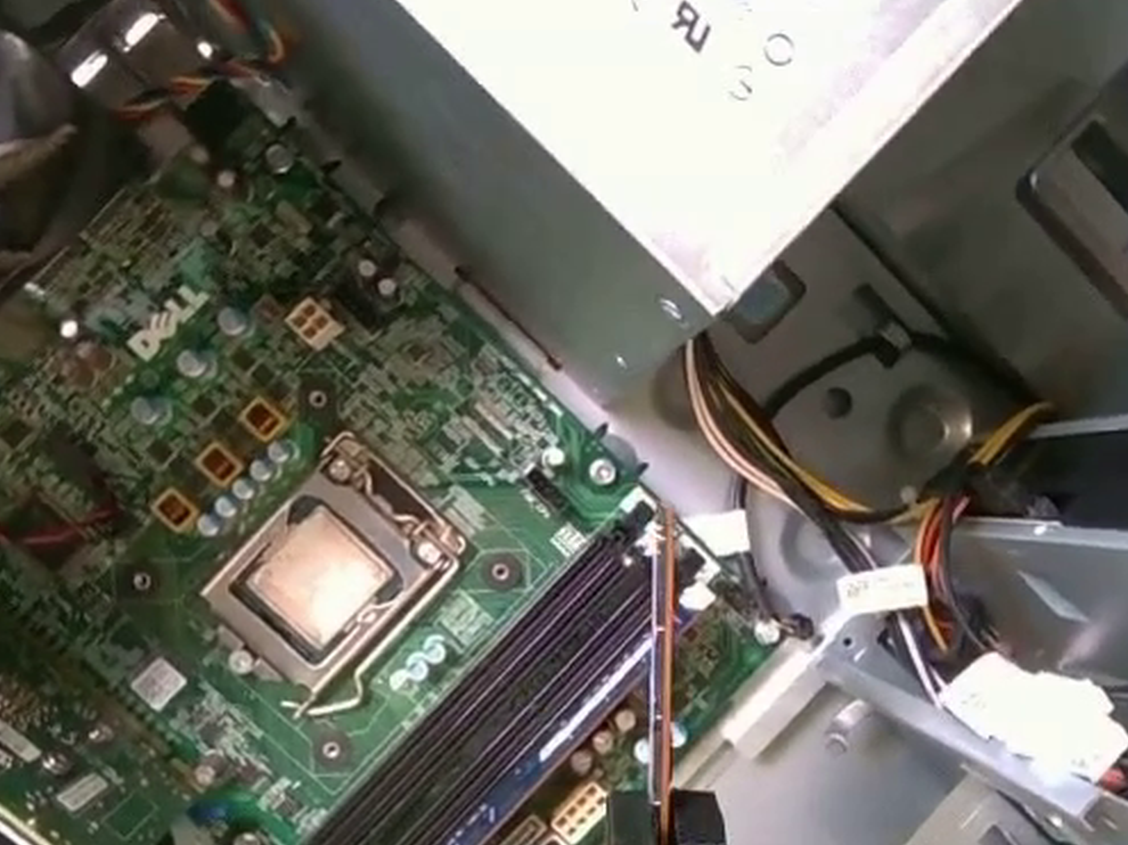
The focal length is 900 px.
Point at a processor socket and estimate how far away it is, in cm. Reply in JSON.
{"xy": [352, 556], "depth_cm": 26.6}
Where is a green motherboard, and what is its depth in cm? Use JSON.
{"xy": [256, 493], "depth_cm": 26.5}
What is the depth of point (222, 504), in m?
0.26
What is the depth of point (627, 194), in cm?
13.2
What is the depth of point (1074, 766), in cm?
17.1
